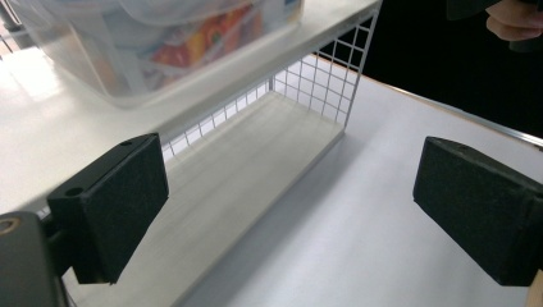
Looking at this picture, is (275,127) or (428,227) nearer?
(428,227)

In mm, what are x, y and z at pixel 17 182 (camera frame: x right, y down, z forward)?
(-116, 13, 126)

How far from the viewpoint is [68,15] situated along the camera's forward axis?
12.4 centimetres

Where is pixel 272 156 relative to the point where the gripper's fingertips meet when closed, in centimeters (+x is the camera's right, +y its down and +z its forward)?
(-0.9, 0.2, 28.0)

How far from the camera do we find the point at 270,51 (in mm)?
214

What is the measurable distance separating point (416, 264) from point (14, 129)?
0.366m

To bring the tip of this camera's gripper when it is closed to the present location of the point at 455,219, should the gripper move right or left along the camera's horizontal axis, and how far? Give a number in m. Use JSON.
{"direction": "right", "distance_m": 0.037}

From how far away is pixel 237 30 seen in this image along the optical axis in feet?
0.624

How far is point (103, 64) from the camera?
0.142 m

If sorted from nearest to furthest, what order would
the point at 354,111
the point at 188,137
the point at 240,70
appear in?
1. the point at 240,70
2. the point at 188,137
3. the point at 354,111

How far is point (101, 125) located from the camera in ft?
0.502

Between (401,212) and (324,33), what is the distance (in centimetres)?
24.1

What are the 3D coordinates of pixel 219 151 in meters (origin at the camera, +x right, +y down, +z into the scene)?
(-0.074, -0.003, 0.397)

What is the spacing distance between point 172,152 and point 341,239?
0.840ft

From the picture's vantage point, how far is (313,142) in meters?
0.412

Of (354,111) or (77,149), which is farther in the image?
(354,111)

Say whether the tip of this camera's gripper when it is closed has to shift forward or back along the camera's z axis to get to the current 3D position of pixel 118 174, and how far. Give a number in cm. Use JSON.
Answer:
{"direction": "back", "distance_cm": 4.4}

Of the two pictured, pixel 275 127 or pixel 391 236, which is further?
pixel 275 127

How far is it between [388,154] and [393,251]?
0.514 feet

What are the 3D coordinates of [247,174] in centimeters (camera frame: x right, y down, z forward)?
(-3.2, 2.8, 36.9)

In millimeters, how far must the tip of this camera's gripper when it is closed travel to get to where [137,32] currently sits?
103

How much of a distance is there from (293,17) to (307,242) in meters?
0.236

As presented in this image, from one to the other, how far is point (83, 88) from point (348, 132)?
14.46 inches

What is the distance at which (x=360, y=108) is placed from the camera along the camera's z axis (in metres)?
0.496

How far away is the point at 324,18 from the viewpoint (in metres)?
0.261

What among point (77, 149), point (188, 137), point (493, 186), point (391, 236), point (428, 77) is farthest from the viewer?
point (428, 77)

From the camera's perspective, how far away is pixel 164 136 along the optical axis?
158 mm
